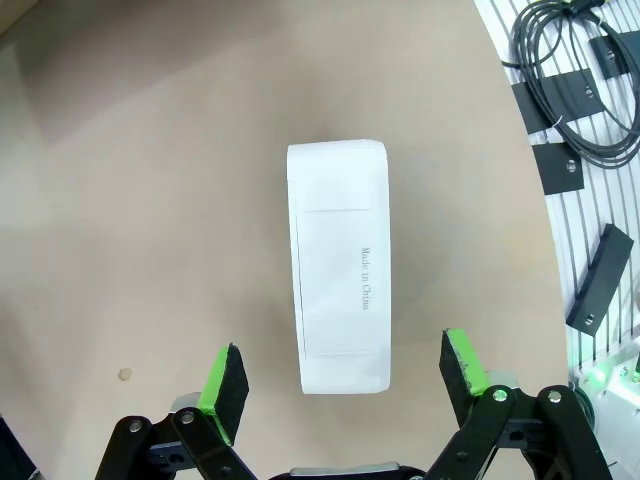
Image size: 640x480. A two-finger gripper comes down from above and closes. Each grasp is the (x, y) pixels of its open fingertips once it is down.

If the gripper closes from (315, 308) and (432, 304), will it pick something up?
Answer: No

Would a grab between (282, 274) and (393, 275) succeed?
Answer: Yes

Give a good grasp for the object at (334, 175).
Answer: [[276, 268], [398, 262]]

